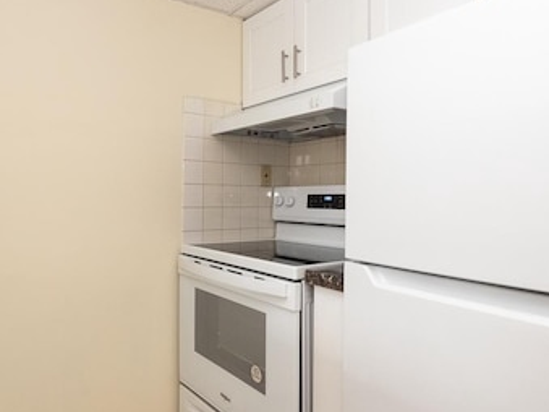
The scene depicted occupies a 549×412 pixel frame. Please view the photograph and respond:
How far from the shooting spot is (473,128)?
0.92 metres

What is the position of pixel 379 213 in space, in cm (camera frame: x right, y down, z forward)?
(25, 2, 108)

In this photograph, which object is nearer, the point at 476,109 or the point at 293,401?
the point at 476,109

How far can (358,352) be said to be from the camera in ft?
3.65

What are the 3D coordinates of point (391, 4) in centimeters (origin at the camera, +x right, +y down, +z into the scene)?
(39, -70, 150)

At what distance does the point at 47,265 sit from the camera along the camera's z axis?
4.98ft

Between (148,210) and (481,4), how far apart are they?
4.57 feet

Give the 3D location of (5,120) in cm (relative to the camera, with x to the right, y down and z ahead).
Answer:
(-100, -32, 142)

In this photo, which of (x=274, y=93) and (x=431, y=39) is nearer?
(x=431, y=39)

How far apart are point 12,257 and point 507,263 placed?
5.06 ft

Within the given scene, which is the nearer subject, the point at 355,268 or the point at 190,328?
the point at 355,268

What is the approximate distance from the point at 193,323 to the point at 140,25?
1.33 meters

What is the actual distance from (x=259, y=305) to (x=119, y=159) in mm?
870

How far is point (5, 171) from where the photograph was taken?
4.64ft

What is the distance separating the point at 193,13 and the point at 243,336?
4.90 ft

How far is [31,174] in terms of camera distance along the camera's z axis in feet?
4.84

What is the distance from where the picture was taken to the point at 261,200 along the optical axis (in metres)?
2.19

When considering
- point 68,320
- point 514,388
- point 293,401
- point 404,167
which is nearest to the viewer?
point 514,388

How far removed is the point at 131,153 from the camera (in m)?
1.74

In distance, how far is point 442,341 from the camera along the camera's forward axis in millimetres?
951

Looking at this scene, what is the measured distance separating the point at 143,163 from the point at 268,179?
0.69m

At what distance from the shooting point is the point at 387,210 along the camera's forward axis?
106 centimetres

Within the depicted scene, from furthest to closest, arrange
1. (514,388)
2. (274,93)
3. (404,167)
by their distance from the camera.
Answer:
(274,93), (404,167), (514,388)
